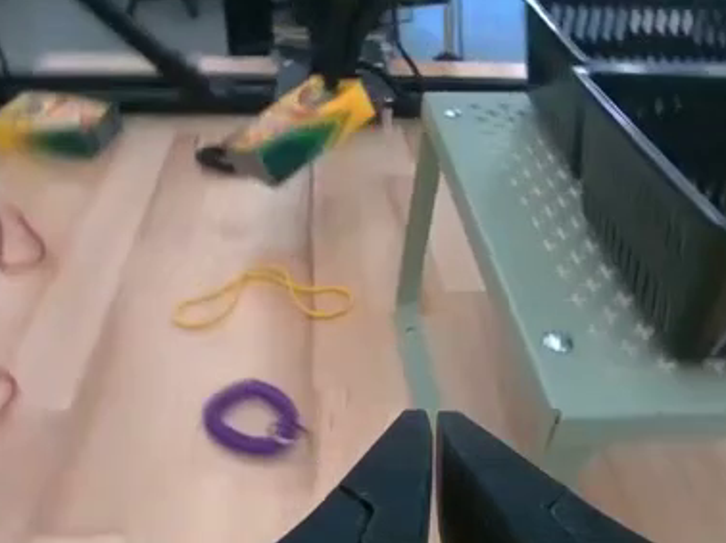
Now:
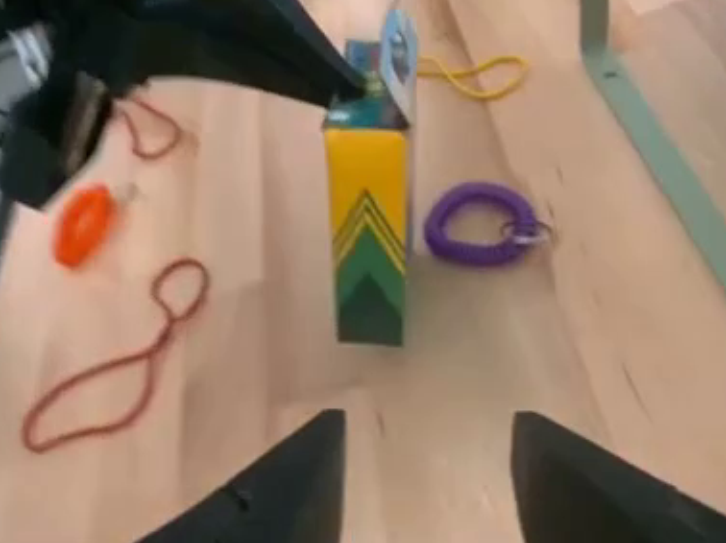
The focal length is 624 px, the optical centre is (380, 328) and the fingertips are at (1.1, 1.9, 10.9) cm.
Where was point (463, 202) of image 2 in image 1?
[245, 395]
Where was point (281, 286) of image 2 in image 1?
[83, 422]
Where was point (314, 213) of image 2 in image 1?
[137, 366]
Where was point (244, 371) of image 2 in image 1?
[15, 492]
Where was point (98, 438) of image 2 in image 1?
out of view
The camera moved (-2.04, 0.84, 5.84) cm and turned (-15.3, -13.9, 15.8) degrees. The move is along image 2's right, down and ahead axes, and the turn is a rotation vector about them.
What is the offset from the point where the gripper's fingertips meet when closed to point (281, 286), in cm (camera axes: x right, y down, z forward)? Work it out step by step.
Match in image 1: (83, 422)
Lens distortion: small
Corrected for the turn = (83, 422) rotated by (15.3, 13.9, -15.8) degrees = (266, 306)
Parallax in y = 306 − 286 = 20 px
Pixels from centre = 306 − 328 = -22 px
Depth = (focal length × move down − pixels from centre × move ahead) ÷ parallax = (624 × 0.84 − (-22) × 5.84) ÷ 20 = (524.16 − (-128.48)) ÷ 20 = 652.64 ÷ 20 = 32.6 cm
Right of the camera = (x − centre x) × depth ÷ focal length = (281 − 380) × 32.6 ÷ 624 = -5.2 cm
Down from the camera = (y − centre y) × depth ÷ focal length = (286 − 328) × 32.6 ÷ 624 = -2.2 cm
Offset = (right, down, depth) − fingertips = (-5.2, -2.2, 32.6) − (1.1, 1.9, 10.9) = (-6.3, -4.1, 21.7) cm
Would the fingertips close on that exact spot? no
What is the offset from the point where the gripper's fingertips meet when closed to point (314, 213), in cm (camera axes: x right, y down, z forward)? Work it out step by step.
Match in image 1: (137, 366)
Lens distortion: small
Corrected for the turn = (137, 366) rotated by (15.3, 13.9, -15.8) degrees = (293, 243)
Parallax in y = 243 − 213 = 30 px
Pixels from centre = 243 − 328 = -85 px
Depth = (focal length × move down − pixels from centre × move ahead) ÷ parallax = (624 × 0.84 − (-85) × 5.84) ÷ 30 = (524.16 − (-496.4)) ÷ 30 = 1020.56 ÷ 30 = 34.0 cm
Right of the camera = (x − centre x) × depth ÷ focal length = (314 − 380) × 34.0 ÷ 624 = -3.6 cm
Down from the camera = (y − centre y) × depth ÷ focal length = (213 − 328) × 34.0 ÷ 624 = -6.3 cm
Offset = (right, down, depth) − fingertips = (-3.6, -6.3, 34.0) − (1.1, 1.9, 10.9) = (-4.7, -8.2, 23.1) cm
Would the fingertips close on that exact spot? no
